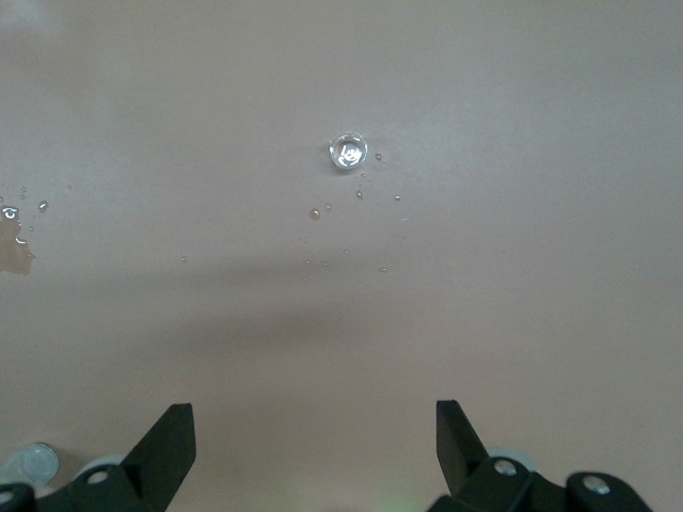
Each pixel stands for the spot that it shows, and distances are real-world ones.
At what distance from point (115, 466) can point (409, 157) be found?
1.866ft

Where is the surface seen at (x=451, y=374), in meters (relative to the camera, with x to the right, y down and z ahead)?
(0.175, 0.190, 0.667)

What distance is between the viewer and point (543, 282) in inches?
25.26

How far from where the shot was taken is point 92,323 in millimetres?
667

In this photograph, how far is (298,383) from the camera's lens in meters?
0.68

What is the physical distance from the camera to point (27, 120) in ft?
2.03

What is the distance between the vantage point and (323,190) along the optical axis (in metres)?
0.63

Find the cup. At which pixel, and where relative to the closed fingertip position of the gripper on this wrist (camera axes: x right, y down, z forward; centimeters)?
[348, 150], offset (1.7, -21.9, 45.3)

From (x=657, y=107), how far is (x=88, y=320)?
936 millimetres

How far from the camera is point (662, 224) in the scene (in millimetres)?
624

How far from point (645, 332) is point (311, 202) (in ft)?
1.86

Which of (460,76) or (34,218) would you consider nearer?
(460,76)

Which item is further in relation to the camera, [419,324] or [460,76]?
[419,324]

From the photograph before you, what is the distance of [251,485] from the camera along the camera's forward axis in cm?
70.6

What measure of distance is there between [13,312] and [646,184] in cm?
101.6

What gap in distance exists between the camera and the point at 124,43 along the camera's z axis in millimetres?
600

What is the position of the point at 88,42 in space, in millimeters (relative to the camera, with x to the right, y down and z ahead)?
(-376, -317, 601)

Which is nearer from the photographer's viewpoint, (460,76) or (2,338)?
(460,76)
